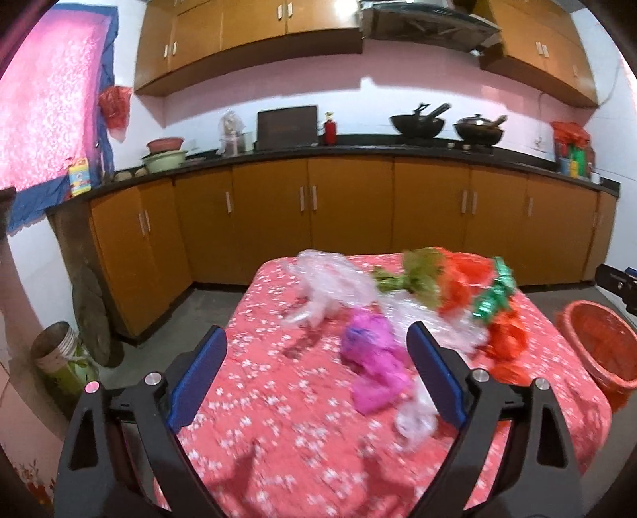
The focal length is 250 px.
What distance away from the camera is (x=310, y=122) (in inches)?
55.51

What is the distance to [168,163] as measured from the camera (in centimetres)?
137.1

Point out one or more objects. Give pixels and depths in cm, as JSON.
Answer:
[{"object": "table", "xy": [278, 438], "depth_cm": 19.0}]

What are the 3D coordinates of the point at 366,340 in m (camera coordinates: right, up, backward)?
(0.052, -0.087, -0.254)

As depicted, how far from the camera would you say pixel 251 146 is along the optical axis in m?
1.43

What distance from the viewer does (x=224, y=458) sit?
0.16 metres

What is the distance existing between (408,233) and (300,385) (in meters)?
0.98

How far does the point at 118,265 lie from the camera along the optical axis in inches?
32.24

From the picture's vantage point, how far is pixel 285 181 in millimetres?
1076

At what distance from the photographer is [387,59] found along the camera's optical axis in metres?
1.19

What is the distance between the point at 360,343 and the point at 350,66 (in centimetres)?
169.9

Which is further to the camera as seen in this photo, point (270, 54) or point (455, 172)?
point (270, 54)

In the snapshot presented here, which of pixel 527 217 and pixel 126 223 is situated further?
pixel 527 217

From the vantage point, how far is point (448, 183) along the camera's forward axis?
0.97m

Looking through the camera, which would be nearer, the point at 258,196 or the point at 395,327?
the point at 395,327

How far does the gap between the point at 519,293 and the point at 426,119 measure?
3.193ft

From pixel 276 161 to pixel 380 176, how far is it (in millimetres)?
466

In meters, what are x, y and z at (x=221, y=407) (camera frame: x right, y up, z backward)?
(-0.107, -0.163, -0.220)
